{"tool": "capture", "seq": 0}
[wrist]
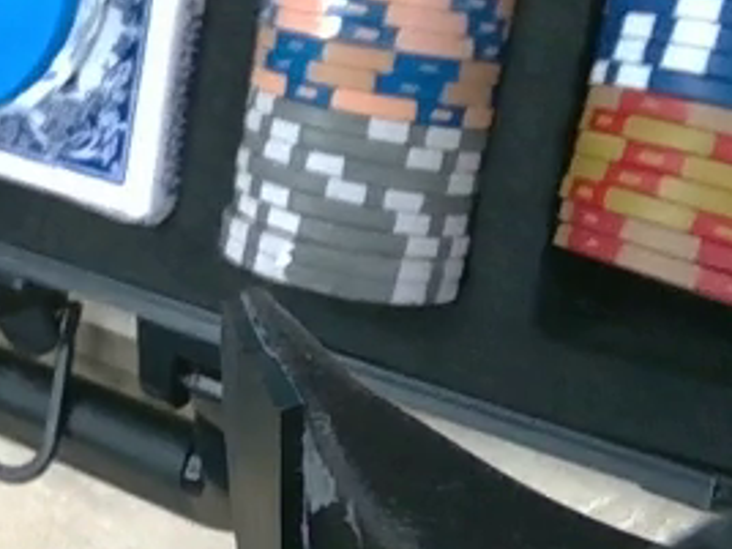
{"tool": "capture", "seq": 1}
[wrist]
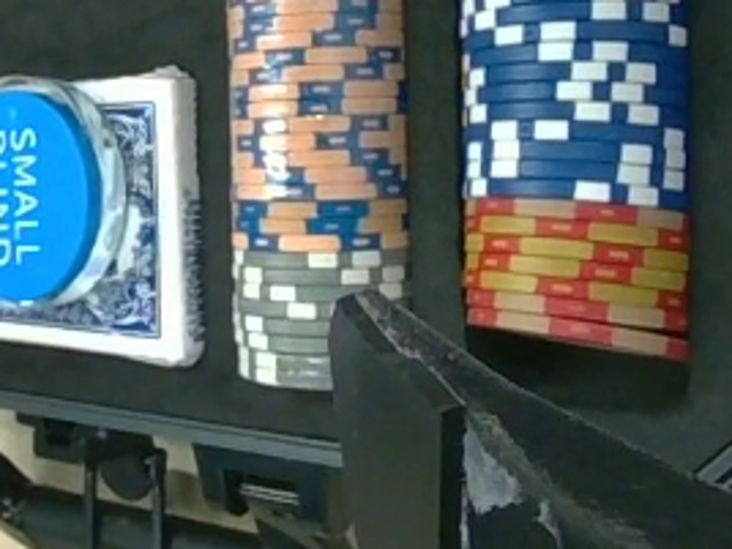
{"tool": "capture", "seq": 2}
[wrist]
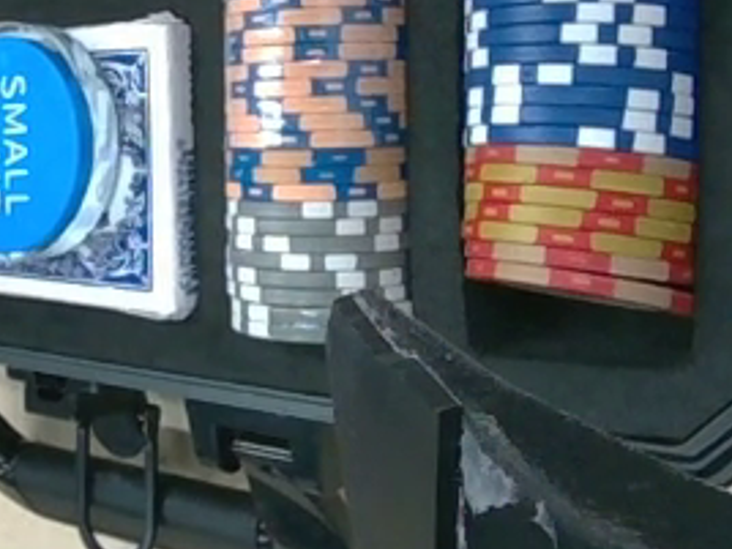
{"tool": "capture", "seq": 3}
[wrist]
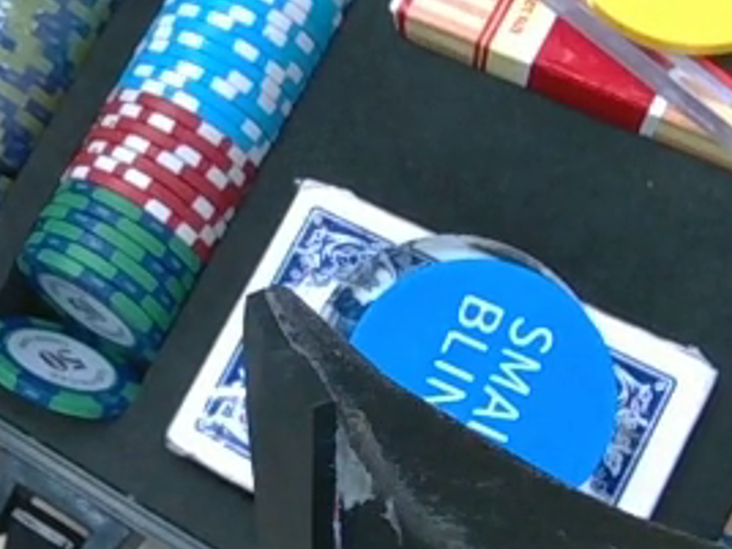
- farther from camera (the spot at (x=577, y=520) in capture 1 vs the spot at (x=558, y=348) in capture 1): spot at (x=558, y=348) in capture 1
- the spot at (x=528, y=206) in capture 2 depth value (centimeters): 20.8
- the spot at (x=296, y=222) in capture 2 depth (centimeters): 23.1
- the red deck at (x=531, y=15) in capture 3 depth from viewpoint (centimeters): 26.5
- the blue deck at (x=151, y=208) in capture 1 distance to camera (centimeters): 26.8
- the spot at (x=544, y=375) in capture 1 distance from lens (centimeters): 23.7
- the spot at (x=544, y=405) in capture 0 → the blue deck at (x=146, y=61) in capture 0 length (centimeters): 8.5
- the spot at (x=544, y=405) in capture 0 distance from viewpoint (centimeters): 19.1
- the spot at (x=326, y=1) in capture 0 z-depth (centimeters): 17.4
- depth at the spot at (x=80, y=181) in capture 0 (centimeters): 20.9
